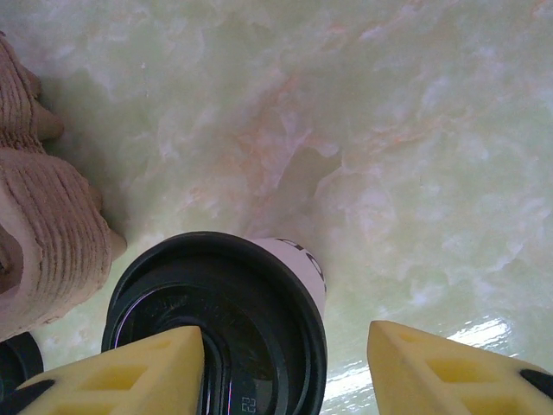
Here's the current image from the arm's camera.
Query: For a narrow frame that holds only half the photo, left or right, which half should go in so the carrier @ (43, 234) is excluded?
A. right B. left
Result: A
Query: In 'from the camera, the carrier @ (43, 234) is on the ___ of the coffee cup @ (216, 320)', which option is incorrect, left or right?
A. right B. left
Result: A
